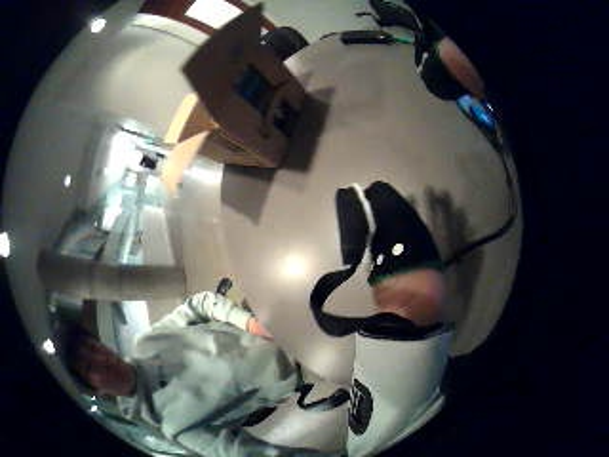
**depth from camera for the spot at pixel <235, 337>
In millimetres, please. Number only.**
355

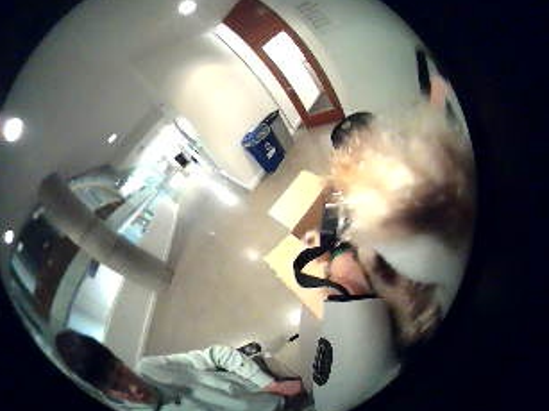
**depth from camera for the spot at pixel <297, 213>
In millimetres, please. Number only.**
407

